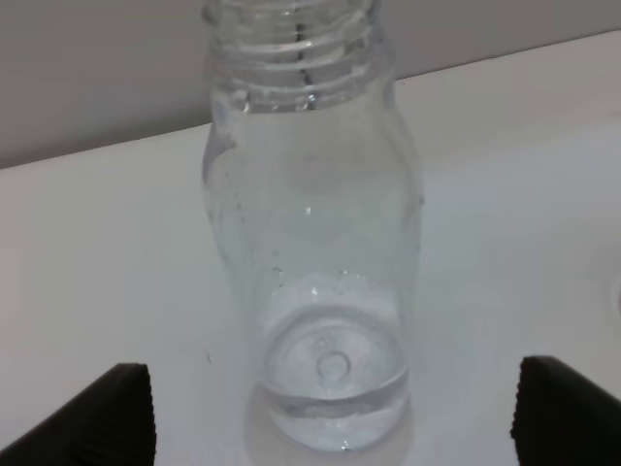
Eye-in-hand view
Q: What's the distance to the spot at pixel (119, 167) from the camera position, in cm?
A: 35.7 centimeters
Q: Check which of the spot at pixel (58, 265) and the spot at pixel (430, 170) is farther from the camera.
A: The spot at pixel (430, 170)
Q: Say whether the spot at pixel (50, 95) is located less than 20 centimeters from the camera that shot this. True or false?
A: False
